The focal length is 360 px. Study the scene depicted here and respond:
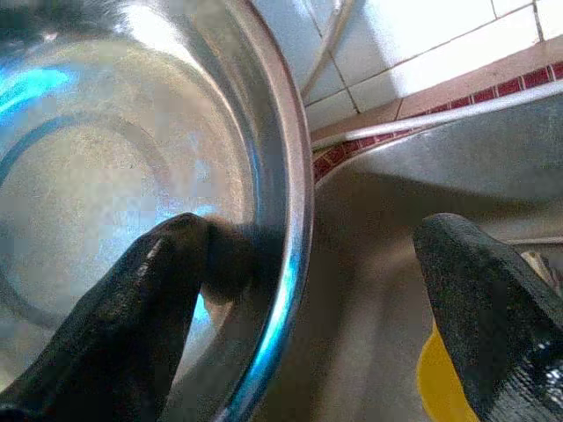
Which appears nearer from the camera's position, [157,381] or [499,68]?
[157,381]

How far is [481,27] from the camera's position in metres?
0.341

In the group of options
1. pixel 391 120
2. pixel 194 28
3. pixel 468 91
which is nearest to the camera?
pixel 194 28

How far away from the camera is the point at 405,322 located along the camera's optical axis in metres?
0.341

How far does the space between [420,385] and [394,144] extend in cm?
21.4

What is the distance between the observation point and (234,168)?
0.109 m

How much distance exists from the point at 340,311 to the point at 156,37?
1.011 feet

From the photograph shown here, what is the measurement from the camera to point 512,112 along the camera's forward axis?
0.290 metres

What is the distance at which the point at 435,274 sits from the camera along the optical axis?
8.8 cm

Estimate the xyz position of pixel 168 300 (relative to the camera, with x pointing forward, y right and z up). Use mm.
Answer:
(71, -23, -19)

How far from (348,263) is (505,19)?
28.0 centimetres

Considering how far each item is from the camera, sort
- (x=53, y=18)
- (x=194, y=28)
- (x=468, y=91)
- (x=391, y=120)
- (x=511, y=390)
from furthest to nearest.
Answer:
(x=391, y=120) > (x=468, y=91) > (x=53, y=18) > (x=194, y=28) > (x=511, y=390)

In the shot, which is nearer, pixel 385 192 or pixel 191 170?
pixel 191 170

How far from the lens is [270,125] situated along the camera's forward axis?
0.086m

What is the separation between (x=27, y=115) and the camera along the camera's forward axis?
0.422 feet

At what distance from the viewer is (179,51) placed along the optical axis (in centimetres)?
11.5

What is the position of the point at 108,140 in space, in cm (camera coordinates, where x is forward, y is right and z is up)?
(12.3, -6.0, 2.3)

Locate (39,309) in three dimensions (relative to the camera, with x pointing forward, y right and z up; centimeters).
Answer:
(12.9, -8.9, -3.8)

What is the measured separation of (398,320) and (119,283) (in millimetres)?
333

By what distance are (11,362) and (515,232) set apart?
1.279 feet

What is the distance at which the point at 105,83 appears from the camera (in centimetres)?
12.4

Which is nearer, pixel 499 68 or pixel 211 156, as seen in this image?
pixel 211 156

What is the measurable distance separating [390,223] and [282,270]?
13.35 inches
